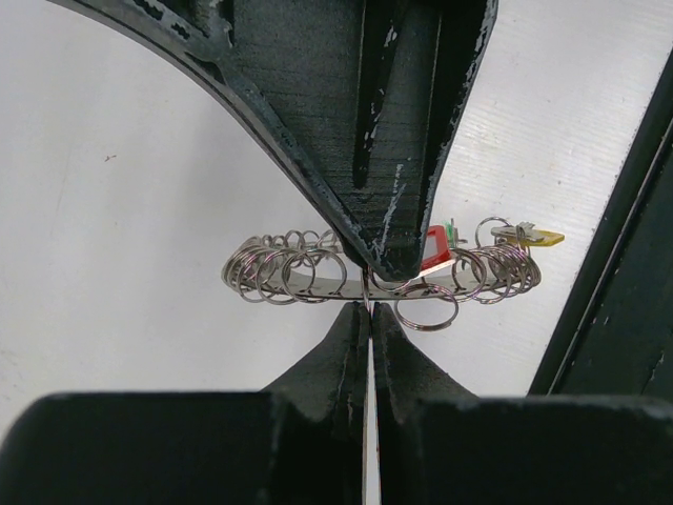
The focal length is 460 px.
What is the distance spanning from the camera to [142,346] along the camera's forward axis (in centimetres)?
43.9

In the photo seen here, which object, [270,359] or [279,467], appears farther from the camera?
[270,359]

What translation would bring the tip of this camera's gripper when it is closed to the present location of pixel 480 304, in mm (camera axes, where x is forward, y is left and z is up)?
(225, -108, -24)

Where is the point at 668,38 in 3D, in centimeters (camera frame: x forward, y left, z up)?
(31.9, -24.9, 16.1)

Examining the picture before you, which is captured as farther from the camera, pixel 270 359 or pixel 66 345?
pixel 66 345

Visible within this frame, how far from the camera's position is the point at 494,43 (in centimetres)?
34.4

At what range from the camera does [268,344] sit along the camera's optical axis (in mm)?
416

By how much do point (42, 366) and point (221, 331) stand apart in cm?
18.8

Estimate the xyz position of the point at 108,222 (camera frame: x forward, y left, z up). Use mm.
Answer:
(428, 203, 27)

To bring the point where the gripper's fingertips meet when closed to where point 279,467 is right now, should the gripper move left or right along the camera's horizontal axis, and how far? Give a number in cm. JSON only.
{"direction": "left", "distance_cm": 1.6}

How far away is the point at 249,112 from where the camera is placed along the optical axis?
10.5 centimetres

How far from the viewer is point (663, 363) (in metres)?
0.351

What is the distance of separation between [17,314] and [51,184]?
0.131 m

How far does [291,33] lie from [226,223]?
0.318m

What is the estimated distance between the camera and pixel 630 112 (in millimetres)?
331

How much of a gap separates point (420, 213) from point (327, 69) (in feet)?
0.154

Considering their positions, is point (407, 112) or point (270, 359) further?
point (270, 359)

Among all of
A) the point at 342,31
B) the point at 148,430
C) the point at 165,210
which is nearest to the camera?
the point at 148,430

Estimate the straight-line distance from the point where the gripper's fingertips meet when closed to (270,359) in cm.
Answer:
28.8

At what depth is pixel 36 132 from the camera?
429 mm

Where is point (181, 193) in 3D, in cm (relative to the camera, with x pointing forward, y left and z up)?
(41.1, 13.4, 5.2)

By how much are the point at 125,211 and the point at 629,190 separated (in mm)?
427

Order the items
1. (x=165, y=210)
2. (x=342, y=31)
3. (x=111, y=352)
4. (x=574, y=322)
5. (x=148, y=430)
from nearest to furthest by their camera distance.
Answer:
(x=148, y=430), (x=342, y=31), (x=574, y=322), (x=165, y=210), (x=111, y=352)

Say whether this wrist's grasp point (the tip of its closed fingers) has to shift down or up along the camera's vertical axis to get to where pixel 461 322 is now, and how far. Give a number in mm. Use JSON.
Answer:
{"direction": "down", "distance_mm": 40}

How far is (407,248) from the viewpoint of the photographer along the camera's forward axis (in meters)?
0.134

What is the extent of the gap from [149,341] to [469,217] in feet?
1.017

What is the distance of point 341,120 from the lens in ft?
0.368
